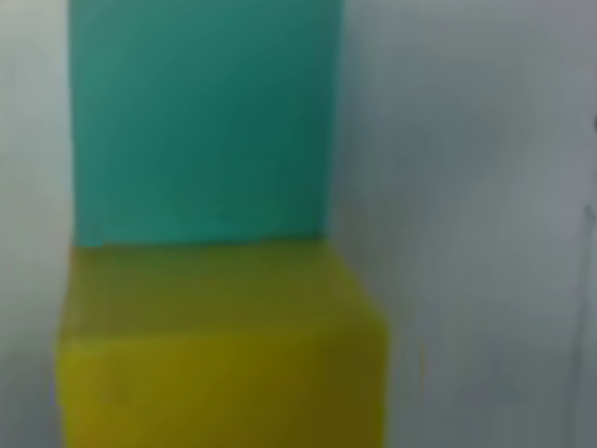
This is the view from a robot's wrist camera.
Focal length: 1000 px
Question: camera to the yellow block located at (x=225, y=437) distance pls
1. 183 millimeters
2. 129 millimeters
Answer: 2

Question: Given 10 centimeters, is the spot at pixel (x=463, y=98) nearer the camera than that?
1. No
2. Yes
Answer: 1

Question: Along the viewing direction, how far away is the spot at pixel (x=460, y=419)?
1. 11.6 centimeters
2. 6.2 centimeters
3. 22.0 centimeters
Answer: 3

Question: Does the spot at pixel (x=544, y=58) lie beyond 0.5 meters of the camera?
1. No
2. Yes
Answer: 1

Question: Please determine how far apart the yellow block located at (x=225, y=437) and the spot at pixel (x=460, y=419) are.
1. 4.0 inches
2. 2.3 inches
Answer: 1

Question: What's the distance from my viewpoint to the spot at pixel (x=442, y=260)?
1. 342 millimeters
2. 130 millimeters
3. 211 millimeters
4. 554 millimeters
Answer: 3

